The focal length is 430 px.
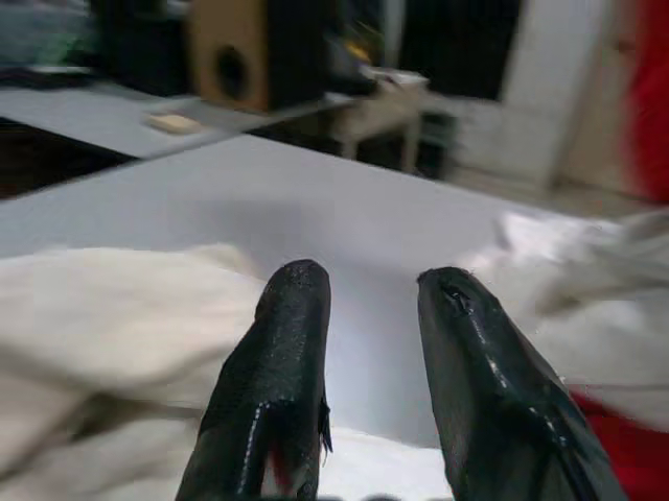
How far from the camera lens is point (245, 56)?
2.807 feet

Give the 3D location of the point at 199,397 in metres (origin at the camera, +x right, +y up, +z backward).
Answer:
(-0.066, -0.070, -0.202)

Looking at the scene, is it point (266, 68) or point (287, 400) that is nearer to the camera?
point (287, 400)

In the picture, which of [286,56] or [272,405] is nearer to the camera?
[272,405]

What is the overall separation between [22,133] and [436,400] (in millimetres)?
1017

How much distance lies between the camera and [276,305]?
0.247 ft

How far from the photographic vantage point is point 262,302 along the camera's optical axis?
3.18 inches

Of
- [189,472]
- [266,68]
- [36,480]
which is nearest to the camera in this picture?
[189,472]

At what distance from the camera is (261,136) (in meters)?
0.89

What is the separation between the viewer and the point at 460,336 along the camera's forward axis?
0.228ft

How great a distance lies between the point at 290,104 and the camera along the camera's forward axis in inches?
36.91

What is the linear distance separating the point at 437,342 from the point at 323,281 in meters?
0.03

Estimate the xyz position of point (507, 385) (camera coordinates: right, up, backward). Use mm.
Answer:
(24, -19, -60)

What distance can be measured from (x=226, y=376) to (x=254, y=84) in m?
0.90

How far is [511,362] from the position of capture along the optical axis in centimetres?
6.3

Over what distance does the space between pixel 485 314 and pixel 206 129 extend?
0.83 m

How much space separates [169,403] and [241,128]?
2.322ft

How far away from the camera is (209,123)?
32.87 inches

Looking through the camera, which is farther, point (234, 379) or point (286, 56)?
point (286, 56)

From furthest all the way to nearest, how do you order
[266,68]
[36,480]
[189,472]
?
[266,68] > [36,480] > [189,472]

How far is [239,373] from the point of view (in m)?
0.06

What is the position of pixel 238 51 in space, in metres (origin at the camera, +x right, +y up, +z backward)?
(-0.201, 0.401, -0.858)
